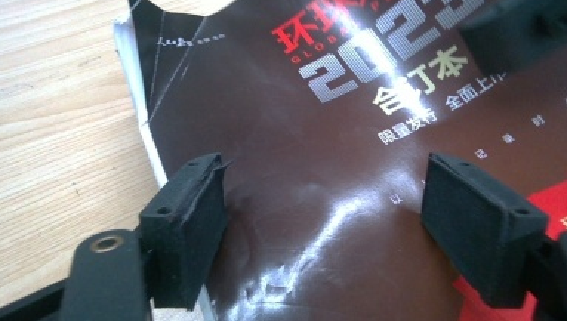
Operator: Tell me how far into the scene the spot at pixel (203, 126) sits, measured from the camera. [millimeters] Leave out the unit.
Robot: 112
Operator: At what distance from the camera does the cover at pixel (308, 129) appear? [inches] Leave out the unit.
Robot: 4.4
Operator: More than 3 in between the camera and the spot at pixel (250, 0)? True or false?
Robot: true
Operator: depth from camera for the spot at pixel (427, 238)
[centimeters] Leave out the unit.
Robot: 8.7
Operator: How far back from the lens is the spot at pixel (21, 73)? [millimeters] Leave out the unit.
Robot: 204
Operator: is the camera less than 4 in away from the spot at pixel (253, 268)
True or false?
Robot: true
